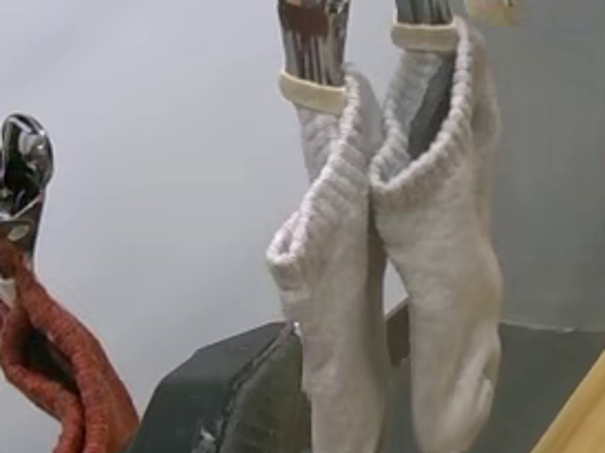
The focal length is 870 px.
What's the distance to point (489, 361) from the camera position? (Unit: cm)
around 31.7 centimeters
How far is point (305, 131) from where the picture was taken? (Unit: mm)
around 267 millimeters
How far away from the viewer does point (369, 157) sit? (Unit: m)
around 0.275 meters
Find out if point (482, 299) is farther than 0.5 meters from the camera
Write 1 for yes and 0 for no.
0
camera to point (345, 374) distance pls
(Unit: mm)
around 293 millimeters
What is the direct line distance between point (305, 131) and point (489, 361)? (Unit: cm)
around 11.5 centimeters
